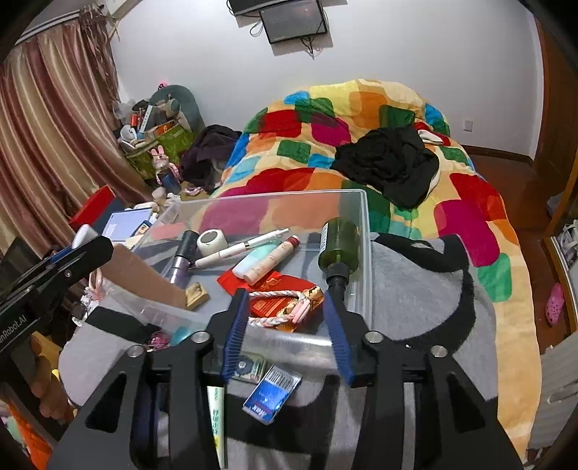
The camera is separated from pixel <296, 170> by 52.7 cm.
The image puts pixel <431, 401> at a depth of 4.5 cm.
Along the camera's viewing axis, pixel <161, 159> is 101.7 cm out.
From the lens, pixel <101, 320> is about 24.0 cm away.
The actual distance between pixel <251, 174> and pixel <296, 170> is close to 13.8 cm.
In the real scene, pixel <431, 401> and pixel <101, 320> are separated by 38.8 cm, point to point.
